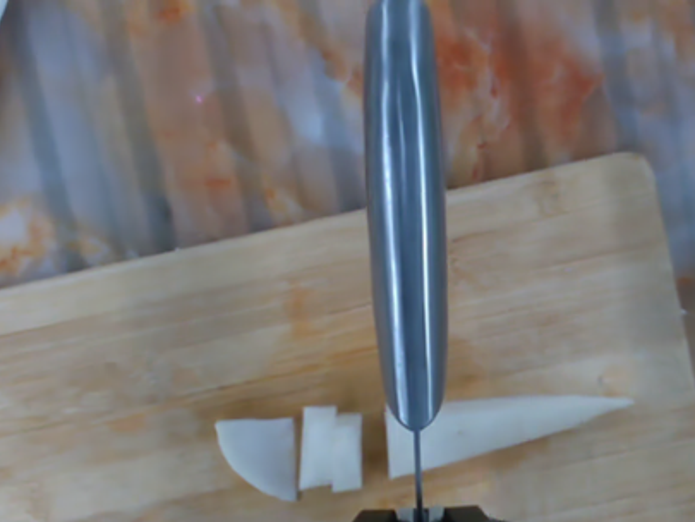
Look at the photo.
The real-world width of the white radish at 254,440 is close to 2.7 cm.
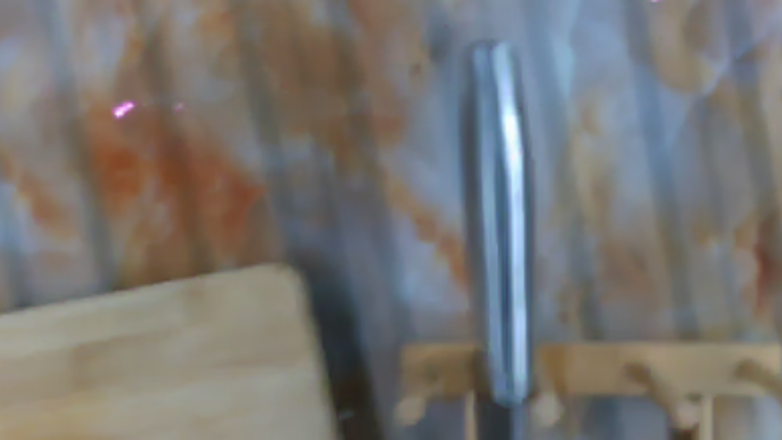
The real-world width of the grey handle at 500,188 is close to 2.2 cm.
